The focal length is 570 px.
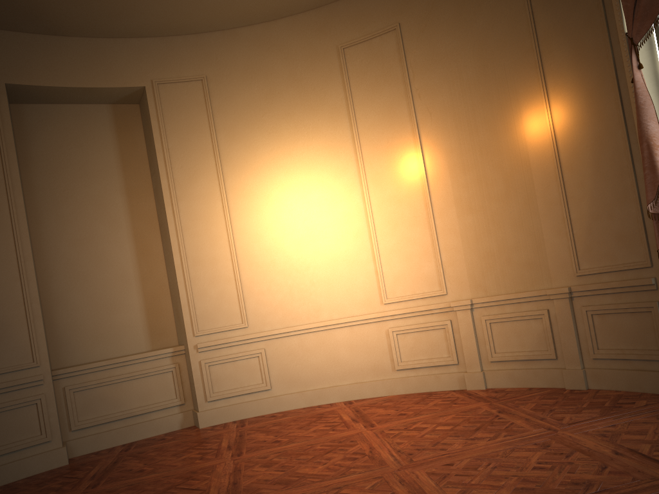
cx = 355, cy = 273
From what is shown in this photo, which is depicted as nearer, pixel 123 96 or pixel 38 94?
pixel 38 94

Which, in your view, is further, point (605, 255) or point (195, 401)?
point (195, 401)

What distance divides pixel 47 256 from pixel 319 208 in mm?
2915

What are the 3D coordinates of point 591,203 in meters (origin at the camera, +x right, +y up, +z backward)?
(1.92, 0.57, -4.67)

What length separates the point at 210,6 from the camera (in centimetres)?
581

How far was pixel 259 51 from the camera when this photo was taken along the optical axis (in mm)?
6326

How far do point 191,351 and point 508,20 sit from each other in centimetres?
451

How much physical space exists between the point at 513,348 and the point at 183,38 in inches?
190

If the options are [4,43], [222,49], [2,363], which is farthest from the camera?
[222,49]

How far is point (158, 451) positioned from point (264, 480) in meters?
1.88

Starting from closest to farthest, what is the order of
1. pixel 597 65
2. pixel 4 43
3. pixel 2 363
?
1. pixel 597 65
2. pixel 2 363
3. pixel 4 43

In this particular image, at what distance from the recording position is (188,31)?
6.23 meters

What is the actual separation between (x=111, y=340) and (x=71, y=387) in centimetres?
67

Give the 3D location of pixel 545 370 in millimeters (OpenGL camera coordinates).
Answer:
(1716, -883, -5167)

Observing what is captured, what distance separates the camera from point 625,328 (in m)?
4.55

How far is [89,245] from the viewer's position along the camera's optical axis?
20.5ft

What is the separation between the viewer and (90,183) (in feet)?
20.7

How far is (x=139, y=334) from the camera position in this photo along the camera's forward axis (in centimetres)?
638

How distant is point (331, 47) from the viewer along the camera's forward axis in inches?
243

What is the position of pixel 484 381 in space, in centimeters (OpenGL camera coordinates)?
(126, -106, -556)

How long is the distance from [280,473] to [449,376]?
2.35 metres

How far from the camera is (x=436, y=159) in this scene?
5.73m
